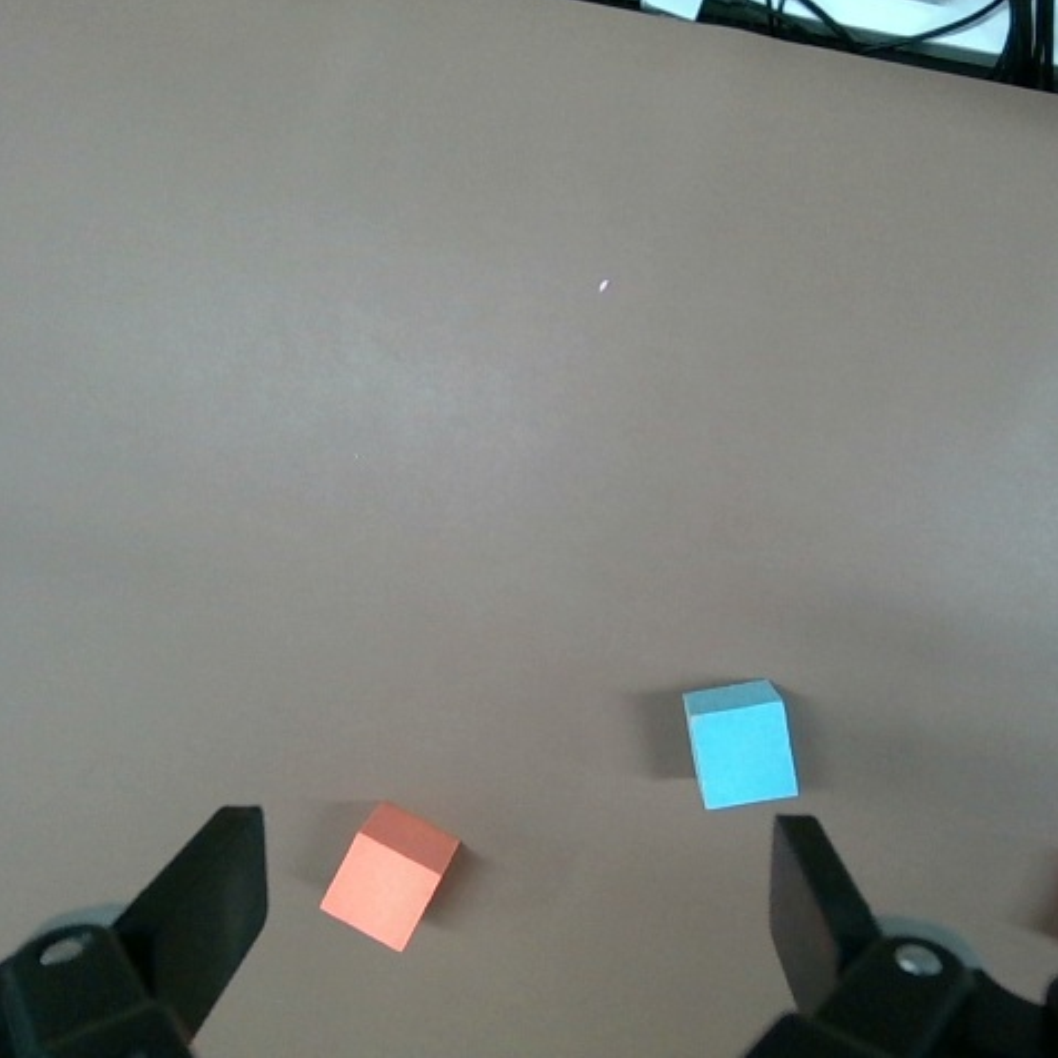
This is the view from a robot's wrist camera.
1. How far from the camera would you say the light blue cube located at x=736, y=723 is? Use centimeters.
The light blue cube located at x=736, y=723 sits about 53.6 centimeters away.
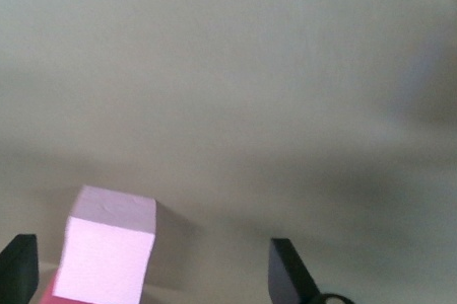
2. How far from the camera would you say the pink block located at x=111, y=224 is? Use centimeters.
The pink block located at x=111, y=224 sits about 26.6 centimeters away.
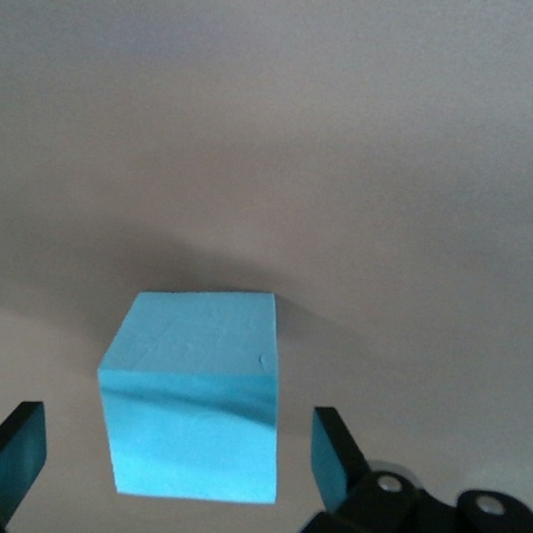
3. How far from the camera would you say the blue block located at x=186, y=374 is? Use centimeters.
The blue block located at x=186, y=374 sits about 14.9 centimeters away.
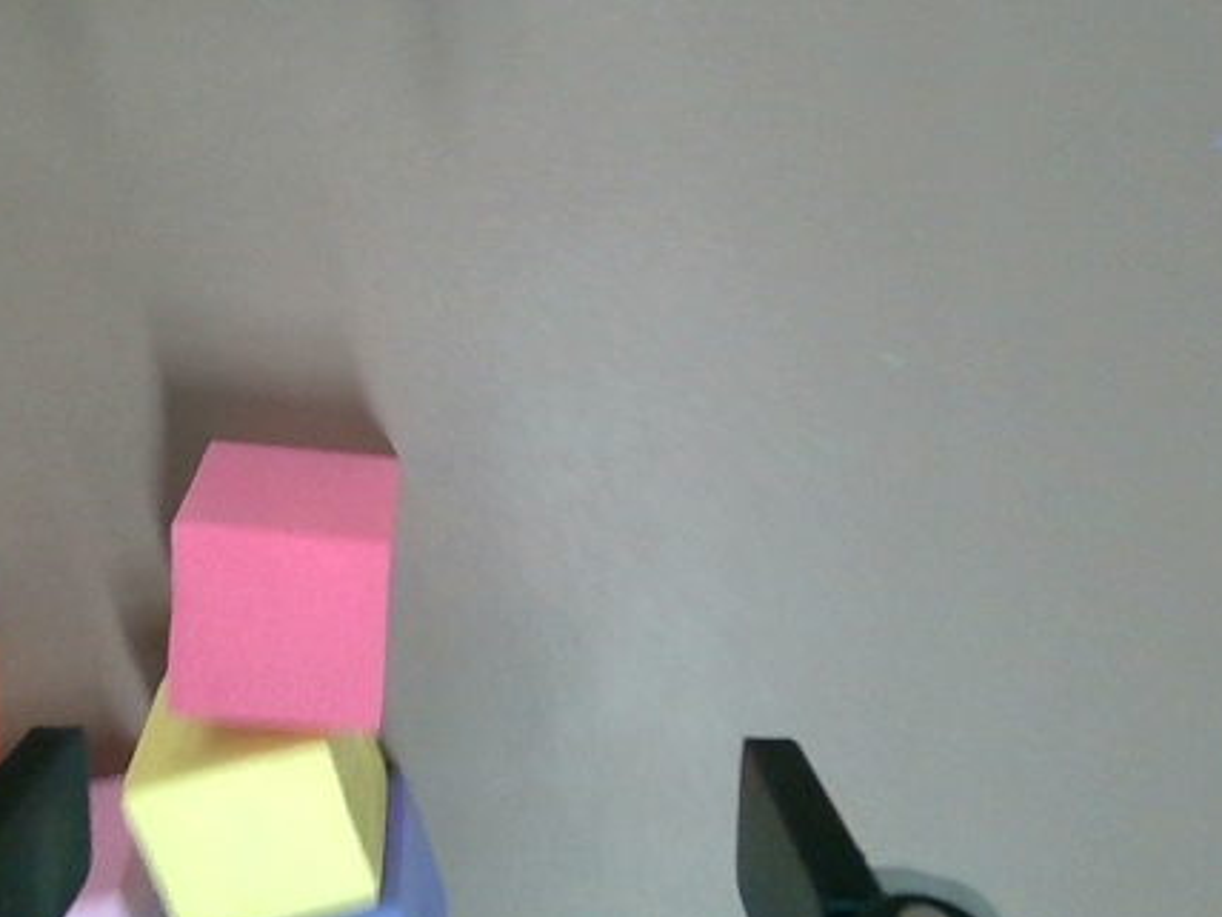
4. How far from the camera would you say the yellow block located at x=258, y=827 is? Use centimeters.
The yellow block located at x=258, y=827 sits about 30.3 centimeters away.
